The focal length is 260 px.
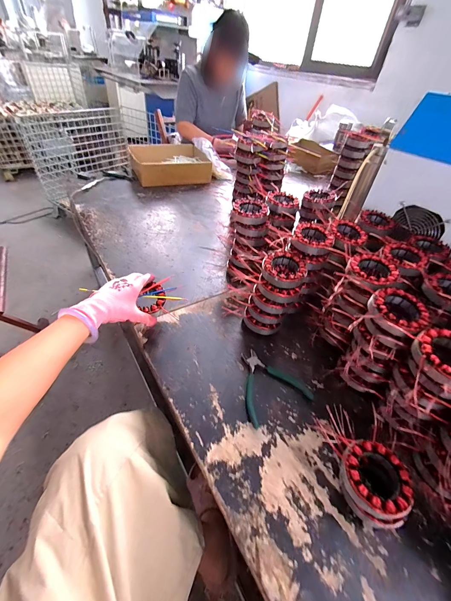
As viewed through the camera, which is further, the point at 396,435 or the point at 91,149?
the point at 91,149

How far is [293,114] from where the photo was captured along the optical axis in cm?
223.9

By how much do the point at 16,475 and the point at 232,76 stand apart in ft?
6.147

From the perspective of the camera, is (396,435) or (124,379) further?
(124,379)

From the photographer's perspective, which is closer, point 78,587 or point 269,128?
point 78,587

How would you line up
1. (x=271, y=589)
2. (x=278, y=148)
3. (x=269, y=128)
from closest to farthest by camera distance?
(x=271, y=589), (x=278, y=148), (x=269, y=128)

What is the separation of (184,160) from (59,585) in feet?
4.477

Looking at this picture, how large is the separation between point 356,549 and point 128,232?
891mm

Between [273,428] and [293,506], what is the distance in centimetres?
10.6

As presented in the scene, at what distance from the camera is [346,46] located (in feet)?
5.506

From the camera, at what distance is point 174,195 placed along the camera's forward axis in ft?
3.495

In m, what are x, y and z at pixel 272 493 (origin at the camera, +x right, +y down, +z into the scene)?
(0.068, 0.277, 0.375)

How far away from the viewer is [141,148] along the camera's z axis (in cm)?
115.9

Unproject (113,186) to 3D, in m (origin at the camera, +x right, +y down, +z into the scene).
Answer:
(-0.455, -0.462, 1.059)

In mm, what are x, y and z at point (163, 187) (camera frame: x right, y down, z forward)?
(-259, -477, 1101)

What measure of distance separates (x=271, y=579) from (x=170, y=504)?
0.170 m

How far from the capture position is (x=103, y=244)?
784mm

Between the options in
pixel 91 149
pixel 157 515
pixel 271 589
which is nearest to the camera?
pixel 271 589

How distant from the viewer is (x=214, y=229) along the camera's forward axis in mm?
901

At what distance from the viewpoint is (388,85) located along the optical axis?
1.710m

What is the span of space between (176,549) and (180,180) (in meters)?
1.165

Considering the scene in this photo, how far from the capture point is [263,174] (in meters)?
0.895

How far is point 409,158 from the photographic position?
596 millimetres
